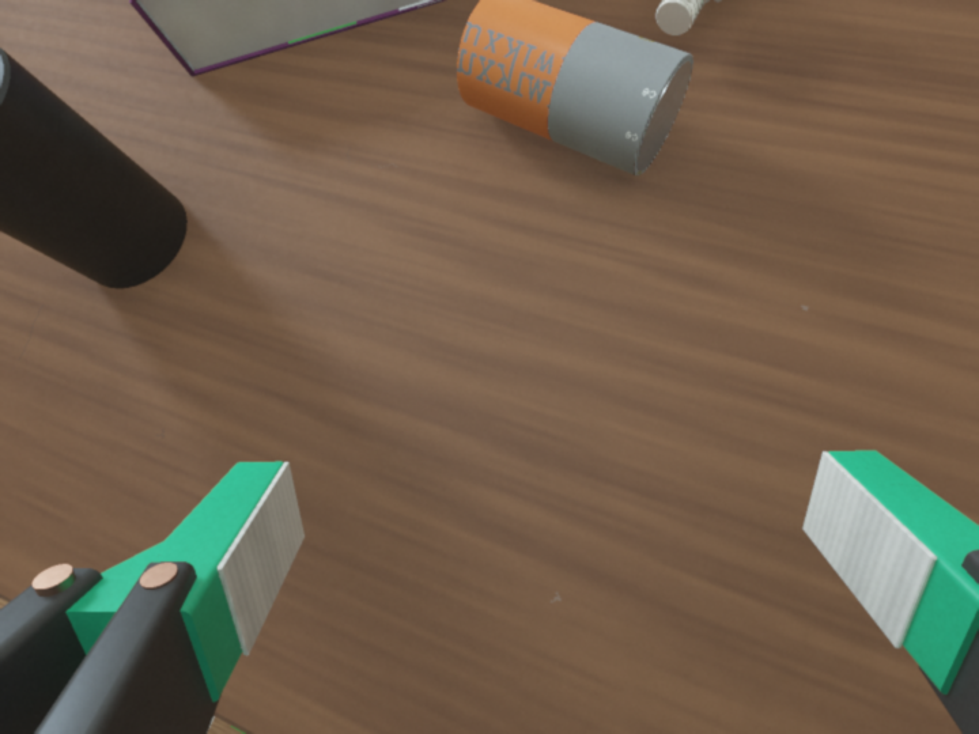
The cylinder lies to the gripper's left.
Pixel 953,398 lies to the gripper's right.
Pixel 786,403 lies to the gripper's right.
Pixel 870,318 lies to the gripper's right.
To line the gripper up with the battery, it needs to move 0.9 cm to the right.
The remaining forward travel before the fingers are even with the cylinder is 6.5 cm.
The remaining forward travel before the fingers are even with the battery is 7.4 cm.
